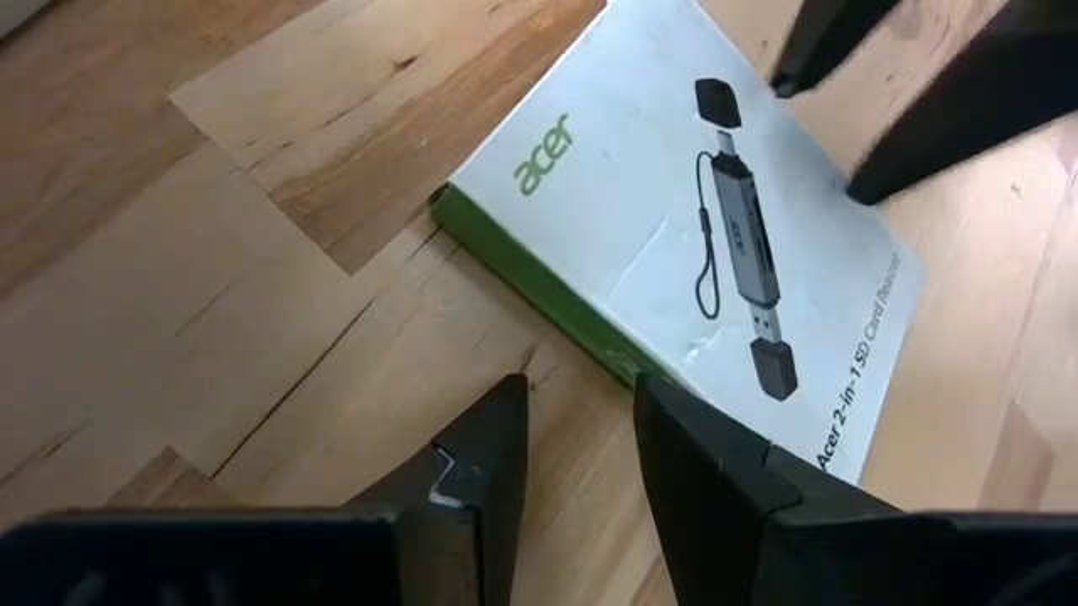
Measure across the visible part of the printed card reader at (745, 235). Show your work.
Real size ≈ 8.5 cm
Edges: (709, 79), (784, 399)
Size in pixels = √((784 - 709)² + (399 - 79)²) = 329 px
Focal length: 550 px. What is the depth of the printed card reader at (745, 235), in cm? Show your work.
Depth = focal length · real size / size in pixels = 550 · 8.5 / 329 = 14.2 cm
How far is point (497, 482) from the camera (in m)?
0.07
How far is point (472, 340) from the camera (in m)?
0.12
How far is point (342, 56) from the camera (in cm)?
11.1
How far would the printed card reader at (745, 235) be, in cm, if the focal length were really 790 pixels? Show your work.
Depth = focal length · real size / size in pixels = 790 · 8.5 / 329 = 20.4 cm
